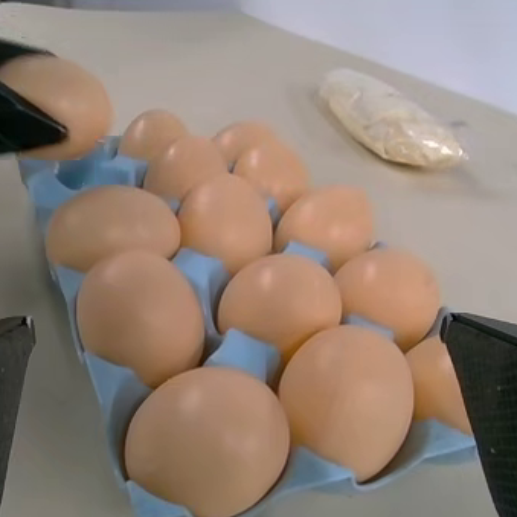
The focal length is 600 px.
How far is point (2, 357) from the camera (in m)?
0.09
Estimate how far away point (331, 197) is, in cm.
26.4
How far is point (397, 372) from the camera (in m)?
0.18
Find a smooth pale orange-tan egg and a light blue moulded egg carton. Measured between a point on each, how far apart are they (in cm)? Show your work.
Smooth pale orange-tan egg: pixel (208, 439), depth ~ 15.5 cm
Light blue moulded egg carton: pixel (432, 443), depth ~ 17.4 cm
Gap in the image plane ~ 6.5 cm
Depth gap = 17.4 - 15.5 = 1.9 cm
Distance = sqrt(gap in the image plane**2 + depth gap**2) = sqrt(6.5**2 + 1.9**2) = 6.8 cm
